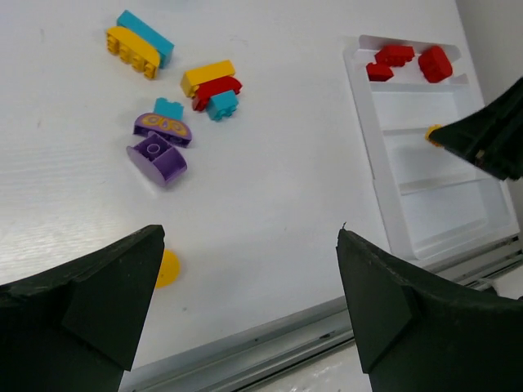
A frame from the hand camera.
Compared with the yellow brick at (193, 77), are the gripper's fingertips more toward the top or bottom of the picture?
Bottom.
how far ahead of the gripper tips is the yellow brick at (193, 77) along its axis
27.1 centimetres.
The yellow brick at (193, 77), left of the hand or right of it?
Left.
